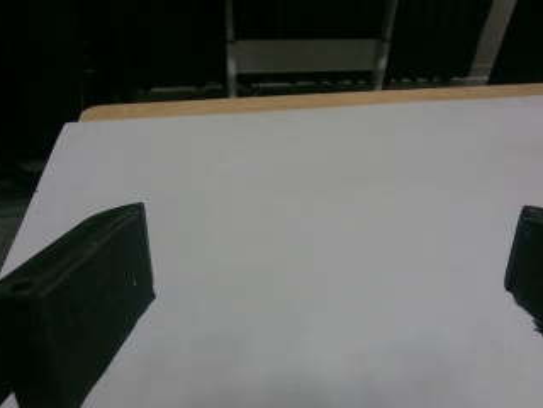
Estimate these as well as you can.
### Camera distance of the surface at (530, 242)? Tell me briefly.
Around 7.7cm.

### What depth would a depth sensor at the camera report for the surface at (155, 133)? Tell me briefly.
The surface at (155, 133) sits about 38.1cm away.

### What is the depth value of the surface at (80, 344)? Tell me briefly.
Roughly 6.9cm from the viewpoint.

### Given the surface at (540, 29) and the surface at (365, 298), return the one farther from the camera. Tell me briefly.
It's the surface at (540, 29).

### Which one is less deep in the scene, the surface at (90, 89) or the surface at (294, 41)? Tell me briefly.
Looks like the surface at (90, 89).

